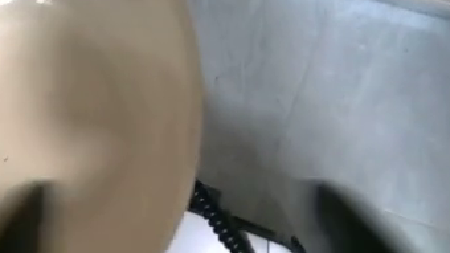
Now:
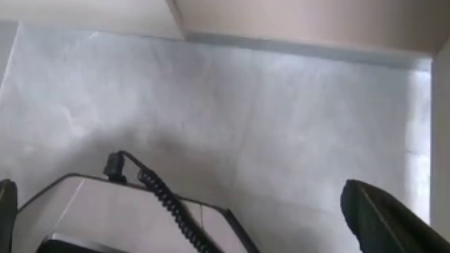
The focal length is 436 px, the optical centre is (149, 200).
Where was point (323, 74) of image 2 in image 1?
[408, 32]
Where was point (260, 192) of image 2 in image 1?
[305, 177]
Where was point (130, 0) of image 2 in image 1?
out of view
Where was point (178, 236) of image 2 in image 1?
out of view
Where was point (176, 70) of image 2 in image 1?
[213, 3]
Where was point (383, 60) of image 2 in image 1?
out of view
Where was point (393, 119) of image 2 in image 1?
out of view
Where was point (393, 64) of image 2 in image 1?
out of view
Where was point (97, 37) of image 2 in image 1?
out of view
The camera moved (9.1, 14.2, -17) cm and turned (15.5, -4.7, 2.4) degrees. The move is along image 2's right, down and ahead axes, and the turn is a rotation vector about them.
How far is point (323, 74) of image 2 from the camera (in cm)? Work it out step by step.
Same point in image 1: (408, 32)
Lens distortion: small
Corrected for the turn = (408, 32) rotated by (-15.5, 4.7, -2.4) degrees = (434, 141)
Parallax in x = 434 − 323 = 111 px
Pixels from centre = 434 − 149 = 285 px
Depth = (focal length × move right − pixels from centre × move ahead) / parallax = (436 × 9.1 − 285 × (-17)) / 111 = (3967.6 − (-4845)) / 111 = 8812.6 / 111 = 79.4 cm
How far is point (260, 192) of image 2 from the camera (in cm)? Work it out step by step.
Same point in image 1: (305, 177)
Lens distortion: small
Corrected for the turn = (305, 177) rotated by (-15.5, 4.7, -2.4) degrees = (352, 290)
Parallax in y = 290 − 192 = 98 px
Pixels from centre = 290 − 200 = 90 px
Depth = (focal length × move down − pixels from centre × move ahead) / parallax = (436 × 14.2 − 90 × (-17)) / 98 = (6191.2 − (-1530)) / 98 = 7721.2 / 98 = 78.8 cm
